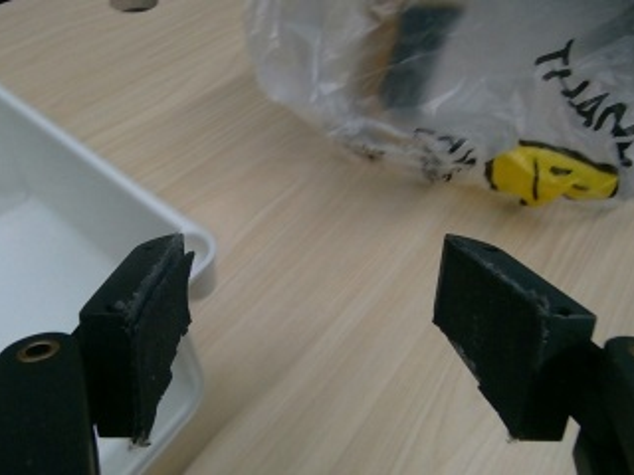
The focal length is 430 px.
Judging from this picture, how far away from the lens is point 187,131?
1.050 feet

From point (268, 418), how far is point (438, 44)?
0.23 meters

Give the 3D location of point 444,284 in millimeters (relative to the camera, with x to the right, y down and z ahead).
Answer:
(29, 11, 103)

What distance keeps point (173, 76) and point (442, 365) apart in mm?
308

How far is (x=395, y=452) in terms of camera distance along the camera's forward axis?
0.20m

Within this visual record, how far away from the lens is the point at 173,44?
1.279 ft

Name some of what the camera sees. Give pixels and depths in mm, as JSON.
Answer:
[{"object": "white tray", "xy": [4, 189], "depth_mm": 253}]

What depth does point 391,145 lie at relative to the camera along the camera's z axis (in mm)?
246

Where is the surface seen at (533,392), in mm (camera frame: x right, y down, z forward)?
(36, 26, 75)

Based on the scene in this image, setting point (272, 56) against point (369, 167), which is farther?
point (369, 167)

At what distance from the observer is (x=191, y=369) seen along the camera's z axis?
17.1 centimetres

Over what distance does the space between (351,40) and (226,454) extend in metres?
0.22

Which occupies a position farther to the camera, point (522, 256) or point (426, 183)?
point (426, 183)

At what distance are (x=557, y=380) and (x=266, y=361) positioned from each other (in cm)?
16.6

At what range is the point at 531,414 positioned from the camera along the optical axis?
76 mm

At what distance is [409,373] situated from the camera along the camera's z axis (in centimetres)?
23.0

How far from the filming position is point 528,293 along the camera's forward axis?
0.08 meters

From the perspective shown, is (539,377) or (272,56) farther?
(272,56)
